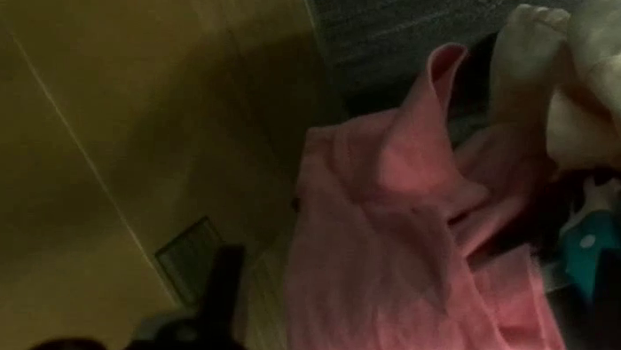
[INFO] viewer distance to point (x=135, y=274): 34.8 centimetres
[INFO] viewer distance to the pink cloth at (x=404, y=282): 22.9 centimetres
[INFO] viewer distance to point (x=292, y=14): 57.2 centimetres
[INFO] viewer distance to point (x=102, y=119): 36.7 centimetres
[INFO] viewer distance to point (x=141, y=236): 34.6 centimetres
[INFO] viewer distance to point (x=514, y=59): 33.7 centimetres
